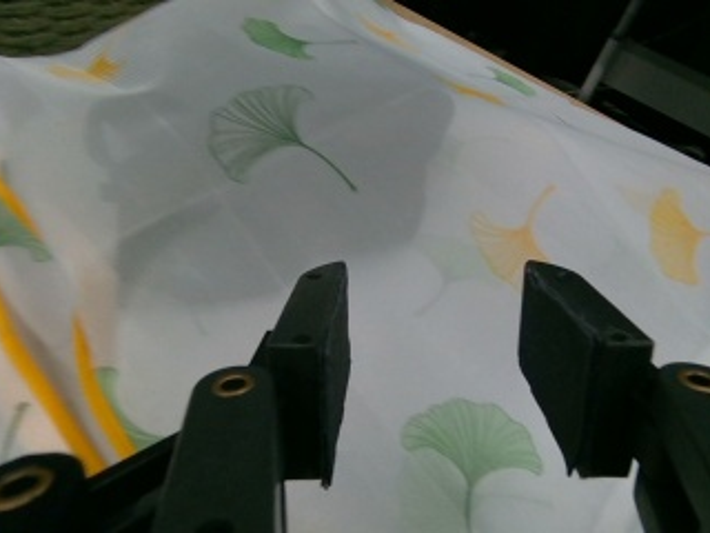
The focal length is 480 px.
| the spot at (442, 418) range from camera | 0.20 metres |
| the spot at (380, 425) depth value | 0.19 metres |
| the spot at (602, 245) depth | 0.30 metres |
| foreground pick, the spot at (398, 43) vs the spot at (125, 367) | The spot at (125, 367) |
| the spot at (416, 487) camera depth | 0.18 metres |
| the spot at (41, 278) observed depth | 0.21 metres |
